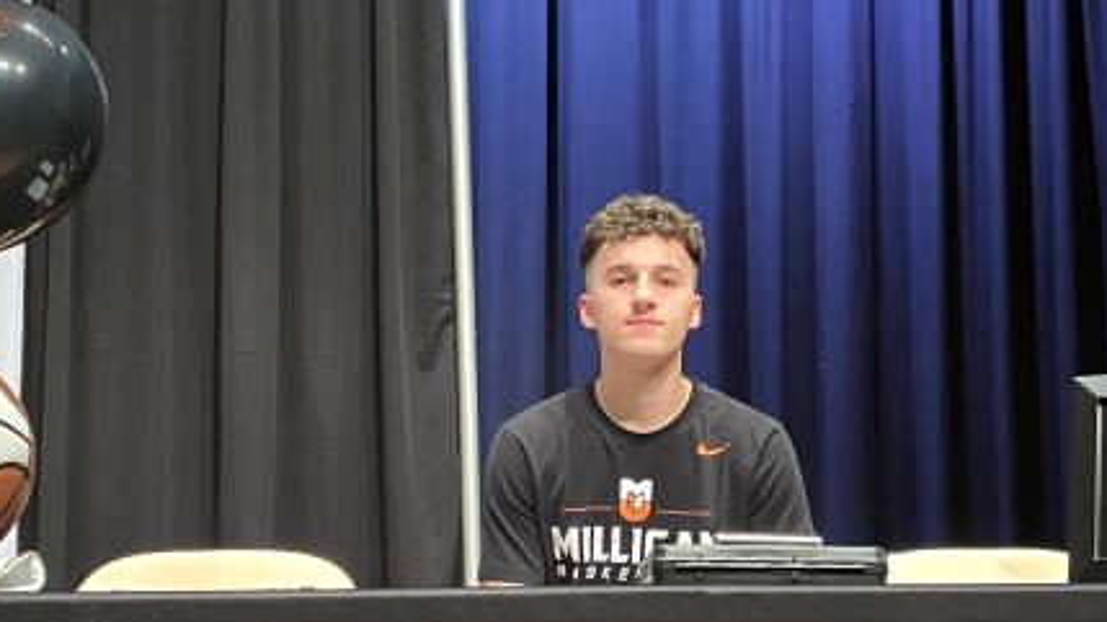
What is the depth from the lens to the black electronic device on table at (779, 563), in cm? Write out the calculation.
Opposite edges: (647, 560), (887, 560)
True size parallel to the image plane ≈ 24.4 cm
Apparent size = 887 - 647 = 240 px
Focal length ≈ 1780 px
Depth = focal length × true size / apparent size = 1780 × 24.4 / 240 = 181.0 cm
